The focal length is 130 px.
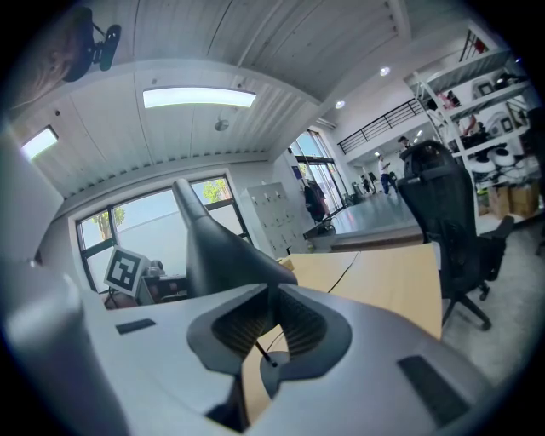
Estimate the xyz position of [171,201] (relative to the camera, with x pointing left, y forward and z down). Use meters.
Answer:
(2.053, 2.163, -0.402)

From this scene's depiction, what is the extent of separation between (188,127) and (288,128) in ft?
6.210

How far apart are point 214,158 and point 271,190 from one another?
136.8cm

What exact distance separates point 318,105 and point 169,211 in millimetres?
3376

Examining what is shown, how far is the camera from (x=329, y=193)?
14.808 ft

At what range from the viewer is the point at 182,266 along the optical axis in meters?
2.079

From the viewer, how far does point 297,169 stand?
147.91 inches

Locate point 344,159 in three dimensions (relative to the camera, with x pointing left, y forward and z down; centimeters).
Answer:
(-314.5, 498.1, -275.6)

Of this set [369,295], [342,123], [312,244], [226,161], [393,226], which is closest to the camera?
[369,295]

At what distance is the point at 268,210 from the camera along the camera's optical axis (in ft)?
7.824

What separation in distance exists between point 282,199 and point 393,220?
88.23 inches

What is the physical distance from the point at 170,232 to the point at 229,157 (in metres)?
1.978

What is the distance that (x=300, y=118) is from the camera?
205.2 cm

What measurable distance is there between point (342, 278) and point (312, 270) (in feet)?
0.712

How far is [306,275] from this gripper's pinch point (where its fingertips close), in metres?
0.629

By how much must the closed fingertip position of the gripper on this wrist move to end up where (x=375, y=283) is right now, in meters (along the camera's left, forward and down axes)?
(-0.371, 0.258, 0.170)

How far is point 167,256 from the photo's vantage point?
77.51 inches

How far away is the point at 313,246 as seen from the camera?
295.9 centimetres

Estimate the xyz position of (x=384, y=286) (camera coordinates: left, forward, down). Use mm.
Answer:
(-372, 324, 220)

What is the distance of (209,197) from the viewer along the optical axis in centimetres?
256.8

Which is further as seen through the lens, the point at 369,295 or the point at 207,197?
the point at 207,197

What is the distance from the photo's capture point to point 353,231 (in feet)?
7.516

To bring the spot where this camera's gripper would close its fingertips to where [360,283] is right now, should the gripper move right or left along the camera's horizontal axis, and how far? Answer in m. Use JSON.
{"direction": "right", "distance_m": 0.334}

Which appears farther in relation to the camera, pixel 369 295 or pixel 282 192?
pixel 282 192

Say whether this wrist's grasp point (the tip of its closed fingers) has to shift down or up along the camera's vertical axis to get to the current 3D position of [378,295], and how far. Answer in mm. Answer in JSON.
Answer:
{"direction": "down", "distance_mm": 183}

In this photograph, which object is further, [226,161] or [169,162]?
[226,161]

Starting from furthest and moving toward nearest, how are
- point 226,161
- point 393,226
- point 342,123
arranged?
point 342,123, point 226,161, point 393,226
